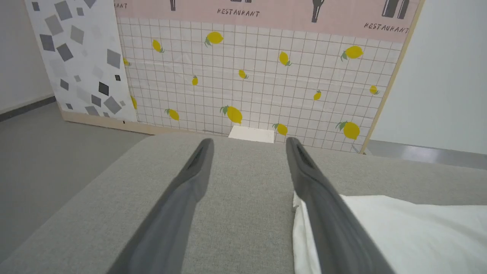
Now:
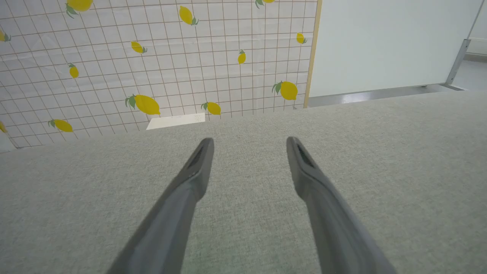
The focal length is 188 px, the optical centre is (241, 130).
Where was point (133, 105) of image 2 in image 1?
[225, 112]
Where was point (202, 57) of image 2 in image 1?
[286, 90]
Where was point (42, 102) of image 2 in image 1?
[167, 96]
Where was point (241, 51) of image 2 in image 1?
[318, 90]
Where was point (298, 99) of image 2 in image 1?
[358, 139]
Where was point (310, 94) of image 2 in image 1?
[371, 138]
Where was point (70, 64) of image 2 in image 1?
[194, 76]
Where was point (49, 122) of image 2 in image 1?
[166, 110]
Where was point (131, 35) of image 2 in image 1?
[240, 65]
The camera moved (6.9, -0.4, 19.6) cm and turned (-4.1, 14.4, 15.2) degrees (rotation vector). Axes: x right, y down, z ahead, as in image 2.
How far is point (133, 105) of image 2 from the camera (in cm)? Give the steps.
Match in image 1: (225, 112)
Lens distortion: small
Corrected for the turn = (225, 112) rotated by (4.1, -14.4, -15.2) degrees = (169, 109)
Parallax in x = 169 - 133 = 36 px
Pixels from centre = 169 - 241 = -72 px
Depth = (focal length * move right - pixels from centre * move ahead) / parallax = (188 * 6.9 - (-72) * 19.6) / 36 = (1297.2 - (-1411.2)) / 36 = 2708.4 / 36 = 75.2 cm
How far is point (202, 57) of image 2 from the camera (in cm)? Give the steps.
Match in image 1: (286, 90)
Lens distortion: small
Corrected for the turn = (286, 90) rotated by (4.1, -14.4, -15.2) degrees = (225, 73)
Parallax in x = 225 - 202 = 23 px
Pixels from centre = 225 - 241 = -16 px
Depth = (focal length * move right - pixels from centre * move ahead) / parallax = (188 * 6.9 - (-16) * 19.6) / 23 = (1297.2 - (-313.6)) / 23 = 1610.8 / 23 = 70.0 cm
